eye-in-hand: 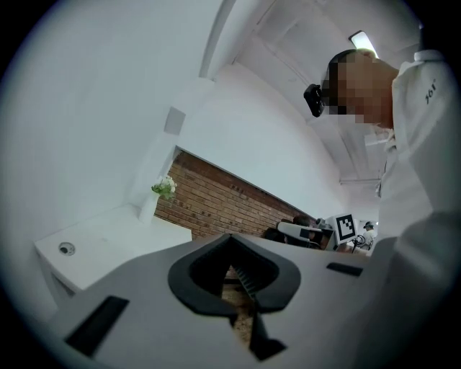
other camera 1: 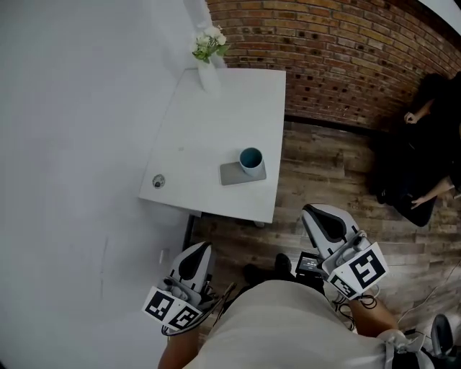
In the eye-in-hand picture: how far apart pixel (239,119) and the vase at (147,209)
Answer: 1.25 metres
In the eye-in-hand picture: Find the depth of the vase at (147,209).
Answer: 0.62 metres
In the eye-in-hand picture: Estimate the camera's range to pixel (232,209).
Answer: 1.27 metres
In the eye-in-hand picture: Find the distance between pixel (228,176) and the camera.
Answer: 1.25 metres
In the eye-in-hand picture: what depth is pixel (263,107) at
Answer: 1.28 metres
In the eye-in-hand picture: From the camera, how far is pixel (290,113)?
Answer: 1.49 metres
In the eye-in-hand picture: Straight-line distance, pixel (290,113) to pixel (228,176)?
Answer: 1.48 metres
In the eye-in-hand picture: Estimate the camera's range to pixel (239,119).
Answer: 1.14 metres
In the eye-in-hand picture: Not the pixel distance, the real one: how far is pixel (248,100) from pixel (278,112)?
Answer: 0.53 metres
